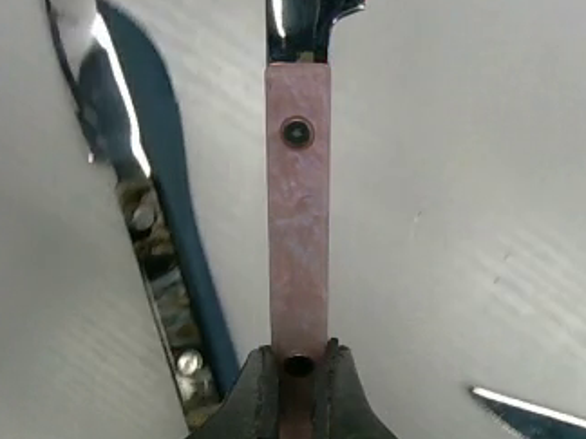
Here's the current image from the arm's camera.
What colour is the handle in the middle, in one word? Pink
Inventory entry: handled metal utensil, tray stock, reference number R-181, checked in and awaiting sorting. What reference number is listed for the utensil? The reference number listed is R-181.
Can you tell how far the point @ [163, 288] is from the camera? The depth is 223 millimeters.
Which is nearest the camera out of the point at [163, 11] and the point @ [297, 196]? The point @ [297, 196] is the nearer one.
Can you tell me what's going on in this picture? A dark gripper is at the end of a pink-handled metal utensil, with another shiny utensil with a dark patterned handle lying to the left on a pale surface.
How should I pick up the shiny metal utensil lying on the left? By its handle, gently
